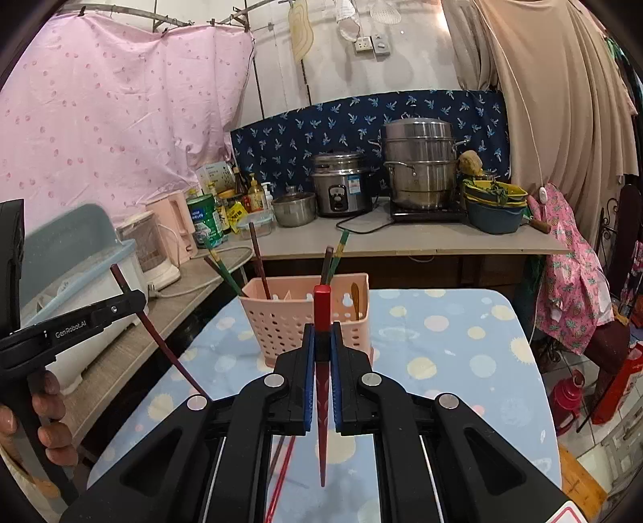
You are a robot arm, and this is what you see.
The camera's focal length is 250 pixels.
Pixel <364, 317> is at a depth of 352 millimeters.
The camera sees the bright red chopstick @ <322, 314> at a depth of 108 millimeters.
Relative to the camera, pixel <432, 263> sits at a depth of 764 millimeters.
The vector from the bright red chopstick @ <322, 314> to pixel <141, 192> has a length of 960 millimeters.
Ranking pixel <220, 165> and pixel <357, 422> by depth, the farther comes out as pixel <220, 165>.
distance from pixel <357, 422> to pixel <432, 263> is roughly 785 millimeters
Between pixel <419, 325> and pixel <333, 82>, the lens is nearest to pixel <419, 325>.
